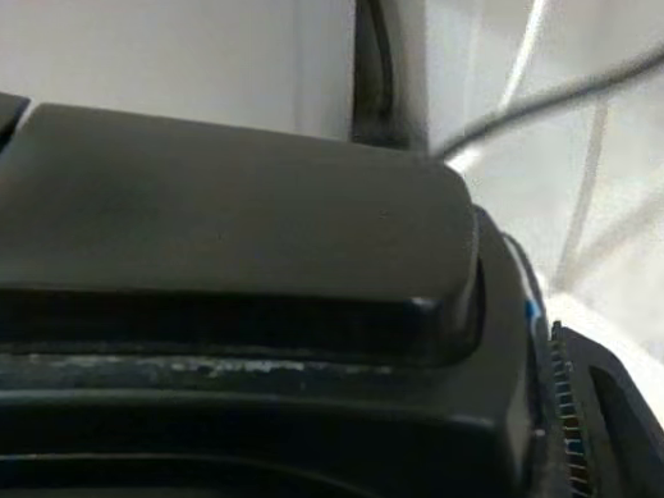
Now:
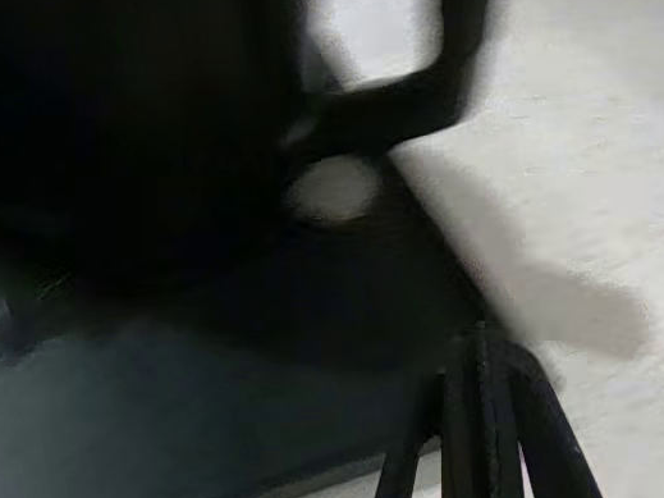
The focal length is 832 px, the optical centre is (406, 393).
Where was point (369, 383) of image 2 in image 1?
out of view
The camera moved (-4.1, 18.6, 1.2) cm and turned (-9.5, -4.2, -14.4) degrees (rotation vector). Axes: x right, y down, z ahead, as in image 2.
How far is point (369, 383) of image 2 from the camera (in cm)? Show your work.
In image 1: out of view, so can't triangulate
Depth by eye ≈ 26.9 cm
